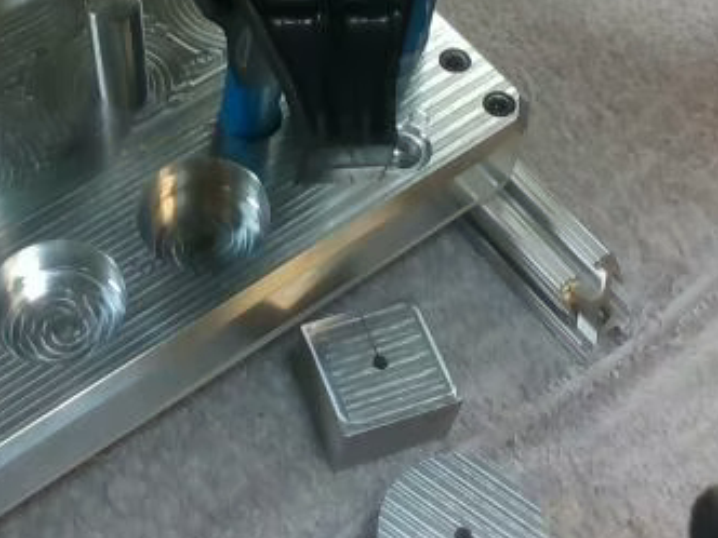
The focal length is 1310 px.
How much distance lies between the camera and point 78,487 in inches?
16.23

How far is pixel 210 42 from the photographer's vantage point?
1.412 ft

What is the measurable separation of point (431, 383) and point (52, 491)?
0.122 metres

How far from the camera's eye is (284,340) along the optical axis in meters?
0.442

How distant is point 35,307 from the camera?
0.379m

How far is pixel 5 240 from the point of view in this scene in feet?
1.272

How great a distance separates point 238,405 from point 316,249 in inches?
2.59

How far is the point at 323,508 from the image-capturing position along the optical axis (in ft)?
1.363

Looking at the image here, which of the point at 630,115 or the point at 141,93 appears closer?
the point at 141,93

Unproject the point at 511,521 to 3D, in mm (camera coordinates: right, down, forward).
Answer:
(44, 73, 389)

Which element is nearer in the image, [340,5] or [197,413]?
[340,5]

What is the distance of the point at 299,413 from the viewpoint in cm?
43.1

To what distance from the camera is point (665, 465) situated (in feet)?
1.422

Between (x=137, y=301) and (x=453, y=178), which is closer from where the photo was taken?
(x=137, y=301)

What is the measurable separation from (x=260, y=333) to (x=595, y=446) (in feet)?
0.377

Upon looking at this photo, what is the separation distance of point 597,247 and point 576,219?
12mm

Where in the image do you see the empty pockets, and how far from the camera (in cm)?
(63, 299), 38.1 cm

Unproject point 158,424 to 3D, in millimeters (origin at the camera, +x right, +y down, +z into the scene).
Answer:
(-64, 50, 425)
